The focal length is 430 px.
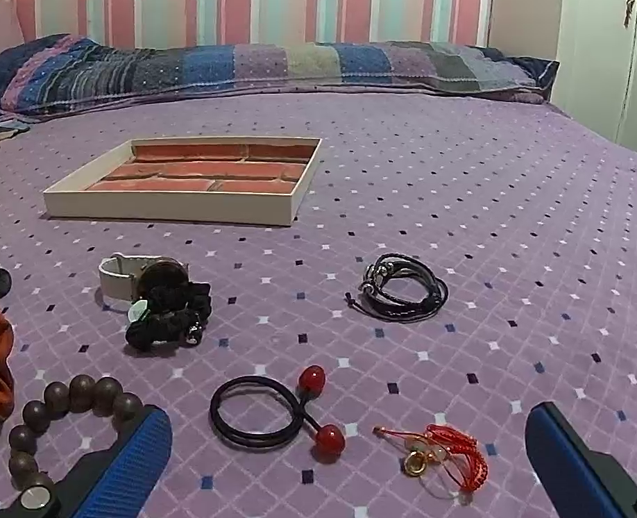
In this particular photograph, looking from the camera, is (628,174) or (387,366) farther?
(628,174)

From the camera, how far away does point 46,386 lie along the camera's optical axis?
238mm

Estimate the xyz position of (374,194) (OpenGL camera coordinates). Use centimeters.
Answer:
(6.9, 8.0, -52.9)

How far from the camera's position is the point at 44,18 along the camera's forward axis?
4.933ft

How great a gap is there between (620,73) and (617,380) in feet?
5.548

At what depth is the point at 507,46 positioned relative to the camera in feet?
5.306

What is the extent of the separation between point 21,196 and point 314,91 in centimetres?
91.8

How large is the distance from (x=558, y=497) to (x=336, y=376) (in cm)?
18.7

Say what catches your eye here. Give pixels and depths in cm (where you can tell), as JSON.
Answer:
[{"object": "shallow tray", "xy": [186, 180], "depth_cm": 57.0}, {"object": "watch", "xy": [134, 273]}]

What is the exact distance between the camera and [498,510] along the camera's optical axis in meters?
0.184

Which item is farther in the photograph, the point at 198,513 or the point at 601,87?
the point at 601,87

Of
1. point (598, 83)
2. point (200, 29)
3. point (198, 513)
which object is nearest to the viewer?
point (198, 513)

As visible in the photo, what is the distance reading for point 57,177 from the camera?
0.637 m

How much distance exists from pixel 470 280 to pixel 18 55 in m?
1.801

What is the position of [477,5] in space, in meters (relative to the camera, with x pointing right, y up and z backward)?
(0.739, 1.239, -1.706)

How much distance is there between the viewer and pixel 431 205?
510 mm

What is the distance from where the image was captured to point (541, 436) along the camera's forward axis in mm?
90

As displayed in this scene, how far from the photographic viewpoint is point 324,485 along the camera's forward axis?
20.0 centimetres
